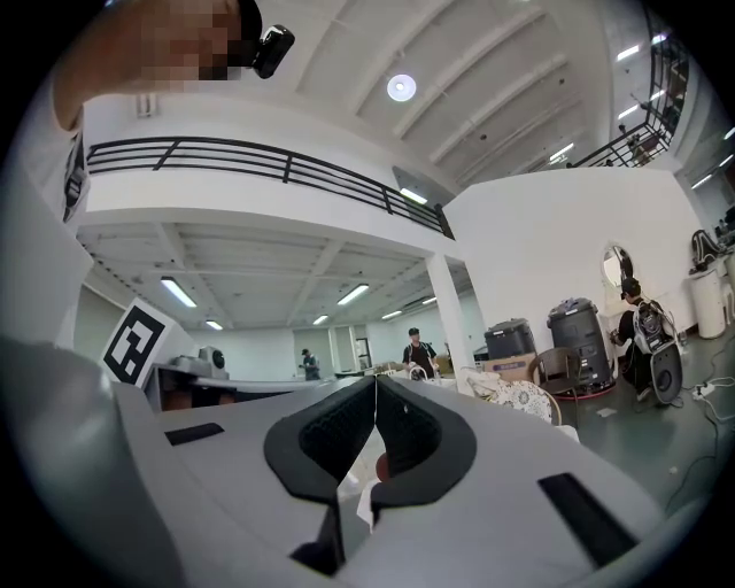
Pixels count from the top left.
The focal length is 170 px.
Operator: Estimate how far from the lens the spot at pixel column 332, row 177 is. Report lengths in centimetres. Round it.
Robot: Roughly 211cm
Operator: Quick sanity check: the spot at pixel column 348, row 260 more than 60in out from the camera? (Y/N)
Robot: Y
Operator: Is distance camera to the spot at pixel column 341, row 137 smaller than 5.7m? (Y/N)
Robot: Y
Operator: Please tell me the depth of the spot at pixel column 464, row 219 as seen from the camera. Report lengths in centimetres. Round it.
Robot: Roughly 291cm
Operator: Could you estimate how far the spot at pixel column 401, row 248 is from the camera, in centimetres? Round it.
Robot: Roughly 218cm
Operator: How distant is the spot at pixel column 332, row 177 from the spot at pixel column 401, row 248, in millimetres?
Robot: Roughly 1380mm
